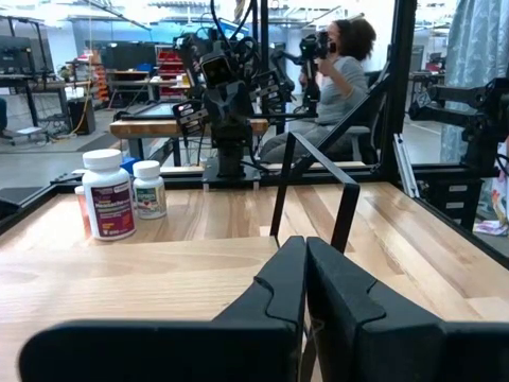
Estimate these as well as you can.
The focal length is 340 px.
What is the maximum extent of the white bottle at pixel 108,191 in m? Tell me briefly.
I'd guess 0.132 m.
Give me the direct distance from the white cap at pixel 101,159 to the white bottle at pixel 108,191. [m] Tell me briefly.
Roughly 0.046 m.
